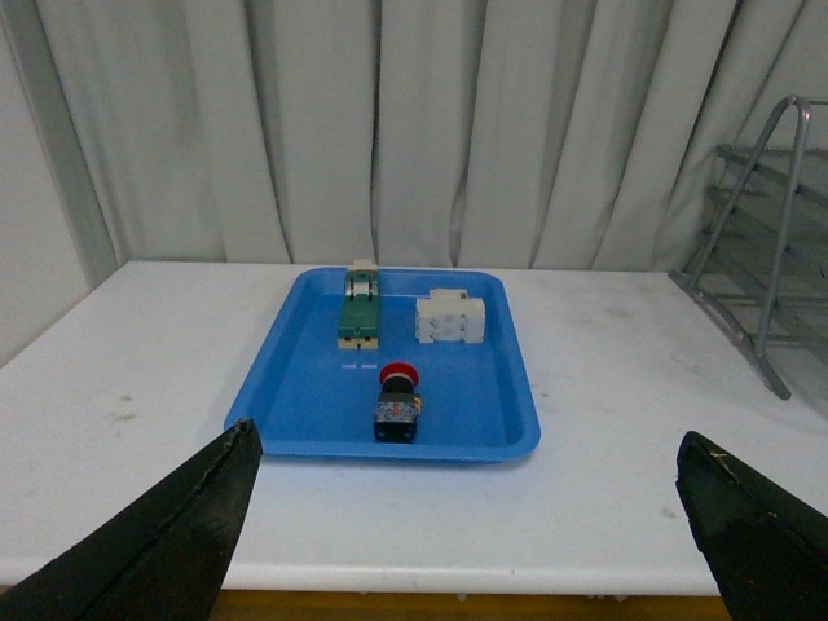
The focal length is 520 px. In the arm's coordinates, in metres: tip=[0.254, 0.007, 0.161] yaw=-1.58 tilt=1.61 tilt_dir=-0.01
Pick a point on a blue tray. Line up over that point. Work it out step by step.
Blue tray: at (312, 401)
Going straight down, the gripper lands: below the image
Offset right in the image: about -0.102 m
Offset up in the image: about 0.326 m
Image right, in the arm's axes = (cos(yaw), sin(yaw)) = (cos(-1.58), sin(-1.58)) = (-0.009, -1.000)
Image up, in the arm's axes = (-sin(yaw), cos(yaw)) = (1.000, -0.009)
Move = offset right * image right + offset up * image up = -0.102 * (-0.009, -1.000) + 0.326 * (1.000, -0.009) = (0.327, 0.099) m
Target = tip + move = (0.254, 0.007) + (0.327, 0.099) = (0.581, 0.106) m
Length of the move = sqrt(0.327^2 + 0.099^2) = 0.342 m
Lined up before the move (within 0.02 m)? 0.342 >= 0.02, so no
